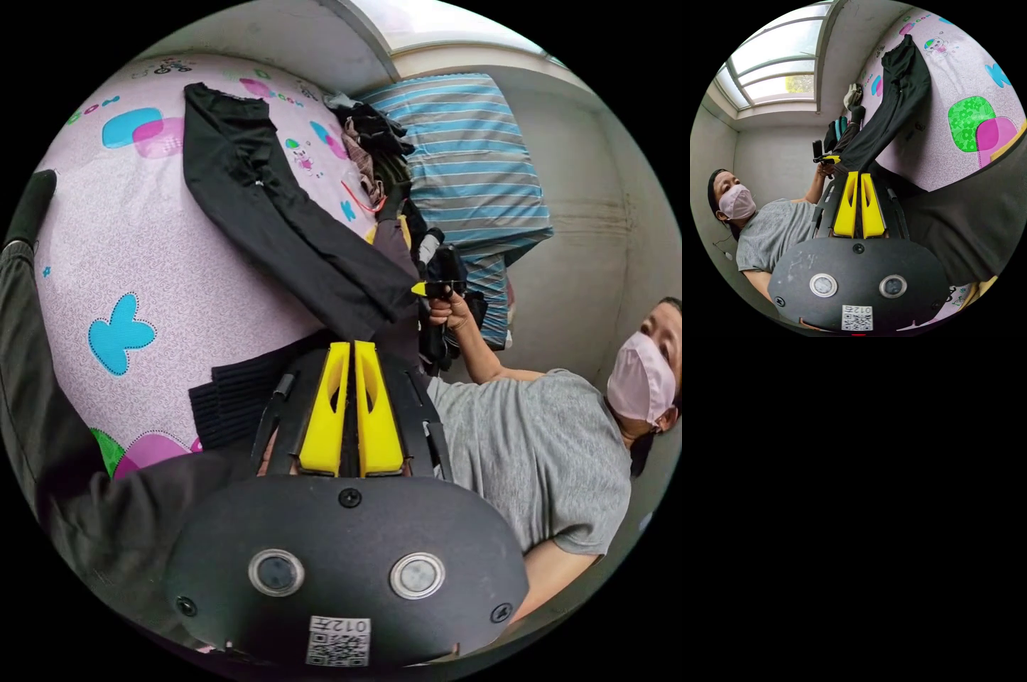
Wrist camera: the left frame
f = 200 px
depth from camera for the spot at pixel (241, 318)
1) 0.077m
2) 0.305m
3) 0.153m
2)
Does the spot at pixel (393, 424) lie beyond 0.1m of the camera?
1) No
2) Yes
1)
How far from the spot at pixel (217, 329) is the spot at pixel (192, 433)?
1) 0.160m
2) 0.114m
1)
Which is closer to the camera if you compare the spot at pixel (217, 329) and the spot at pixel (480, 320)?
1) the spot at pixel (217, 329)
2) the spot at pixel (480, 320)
1)
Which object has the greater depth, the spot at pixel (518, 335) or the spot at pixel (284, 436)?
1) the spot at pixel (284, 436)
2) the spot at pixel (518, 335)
2)
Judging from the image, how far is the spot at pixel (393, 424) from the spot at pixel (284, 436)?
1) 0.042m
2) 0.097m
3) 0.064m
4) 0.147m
1)
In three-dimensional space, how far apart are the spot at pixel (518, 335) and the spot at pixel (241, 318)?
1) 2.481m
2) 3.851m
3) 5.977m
1)
